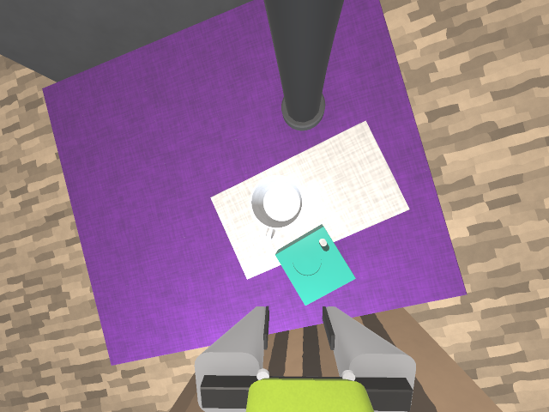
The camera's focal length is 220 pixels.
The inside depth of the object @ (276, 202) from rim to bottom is 0.086 metres.
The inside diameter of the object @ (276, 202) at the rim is 0.089 metres.
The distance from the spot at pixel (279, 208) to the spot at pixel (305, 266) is 0.131 metres.
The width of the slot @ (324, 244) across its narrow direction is 0.014 metres.
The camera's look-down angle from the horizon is 82°.
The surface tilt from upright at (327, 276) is 90°.
